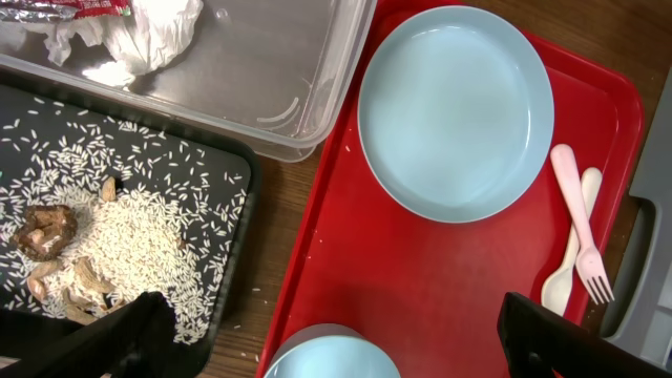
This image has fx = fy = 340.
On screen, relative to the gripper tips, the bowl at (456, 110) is higher.
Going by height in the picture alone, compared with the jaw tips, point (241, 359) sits lower.
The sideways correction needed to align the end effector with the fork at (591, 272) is 25.1 centimetres right.
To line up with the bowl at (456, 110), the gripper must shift right.
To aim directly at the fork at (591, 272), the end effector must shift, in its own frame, down.
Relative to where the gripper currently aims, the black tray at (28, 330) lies 23.3 centimetres left and 13.5 centimetres down.
